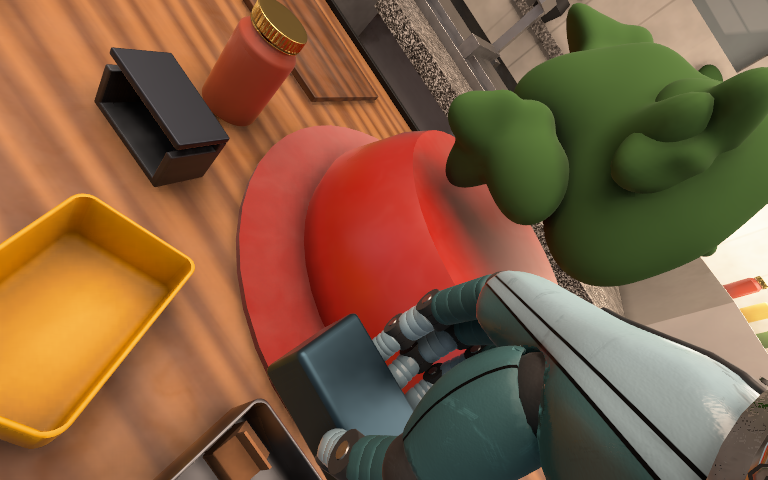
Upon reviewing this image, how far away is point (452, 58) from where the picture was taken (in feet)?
5.020

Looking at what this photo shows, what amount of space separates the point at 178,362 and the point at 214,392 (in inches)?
1.53

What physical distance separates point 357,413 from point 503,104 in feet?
0.971

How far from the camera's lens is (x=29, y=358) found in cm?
22.4

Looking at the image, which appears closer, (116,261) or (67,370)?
(67,370)

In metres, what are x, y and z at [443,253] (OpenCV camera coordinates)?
(0.060, 0.014, 0.347)

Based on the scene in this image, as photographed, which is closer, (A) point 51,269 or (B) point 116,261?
(A) point 51,269

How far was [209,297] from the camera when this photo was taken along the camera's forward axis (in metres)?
0.325

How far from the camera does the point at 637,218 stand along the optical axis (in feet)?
0.948

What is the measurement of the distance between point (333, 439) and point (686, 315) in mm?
1843

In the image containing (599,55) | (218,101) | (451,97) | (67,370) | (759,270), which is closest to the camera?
(67,370)

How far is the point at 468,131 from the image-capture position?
33.0 centimetres

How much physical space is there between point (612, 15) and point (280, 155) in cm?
215.6

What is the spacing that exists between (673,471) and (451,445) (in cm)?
3.9

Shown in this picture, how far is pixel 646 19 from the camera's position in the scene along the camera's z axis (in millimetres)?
1745

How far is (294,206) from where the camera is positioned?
438 millimetres

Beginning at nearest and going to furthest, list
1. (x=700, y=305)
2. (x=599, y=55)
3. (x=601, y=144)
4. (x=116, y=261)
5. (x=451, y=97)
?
(x=116, y=261) → (x=601, y=144) → (x=599, y=55) → (x=451, y=97) → (x=700, y=305)

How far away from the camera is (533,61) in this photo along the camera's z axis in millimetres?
2024

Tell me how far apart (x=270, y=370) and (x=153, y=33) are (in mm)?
474

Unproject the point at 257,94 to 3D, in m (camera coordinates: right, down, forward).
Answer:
(-0.150, -0.172, 0.409)

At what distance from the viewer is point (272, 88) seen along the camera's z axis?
0.412 metres

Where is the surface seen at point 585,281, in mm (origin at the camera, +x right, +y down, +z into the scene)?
(193, 40, 330)

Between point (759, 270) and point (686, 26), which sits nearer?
point (686, 26)
